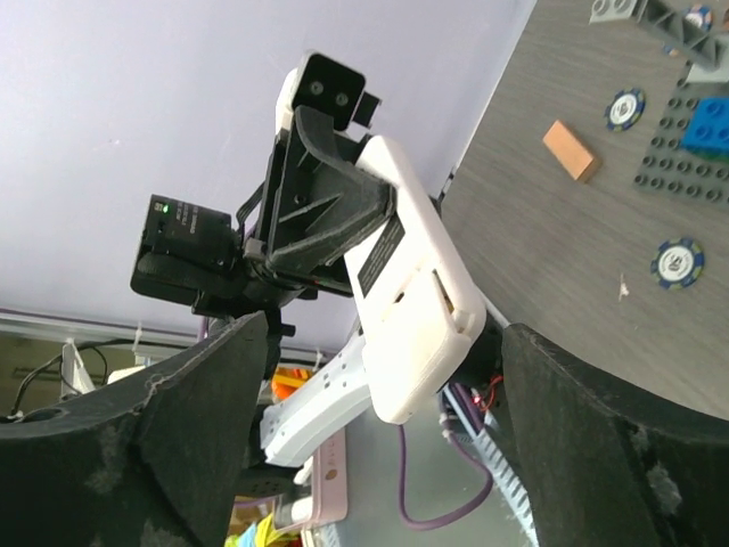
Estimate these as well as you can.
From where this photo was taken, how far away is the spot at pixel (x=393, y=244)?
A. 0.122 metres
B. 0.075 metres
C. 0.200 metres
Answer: C
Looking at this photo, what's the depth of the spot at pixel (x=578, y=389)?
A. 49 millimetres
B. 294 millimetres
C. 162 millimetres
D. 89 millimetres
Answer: D
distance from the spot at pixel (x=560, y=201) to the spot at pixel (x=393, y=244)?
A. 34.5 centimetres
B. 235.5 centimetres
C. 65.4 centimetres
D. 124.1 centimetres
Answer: A
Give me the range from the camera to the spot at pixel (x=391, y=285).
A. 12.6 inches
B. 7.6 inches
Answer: B
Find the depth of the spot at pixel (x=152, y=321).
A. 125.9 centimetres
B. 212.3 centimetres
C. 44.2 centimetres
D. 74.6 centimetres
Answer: D
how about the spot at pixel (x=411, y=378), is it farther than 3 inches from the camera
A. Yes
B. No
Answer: A
